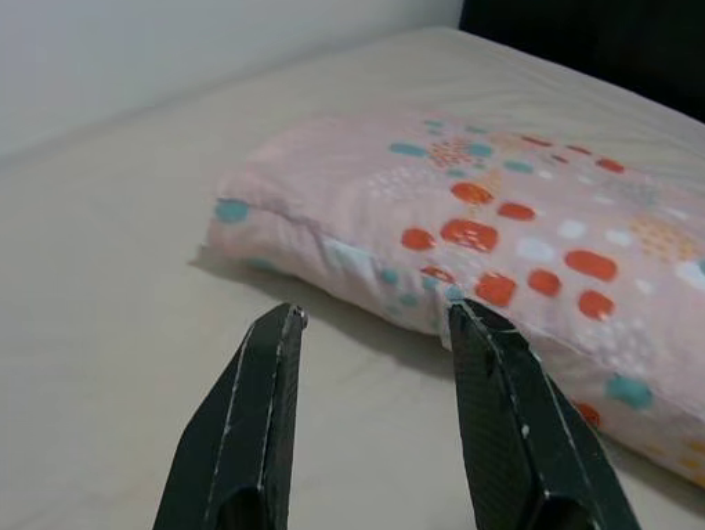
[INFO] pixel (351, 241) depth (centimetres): 47
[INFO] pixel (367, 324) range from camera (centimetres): 52
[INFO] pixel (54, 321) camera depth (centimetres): 52
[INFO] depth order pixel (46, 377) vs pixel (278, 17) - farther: pixel (278, 17)
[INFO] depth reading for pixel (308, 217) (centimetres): 48
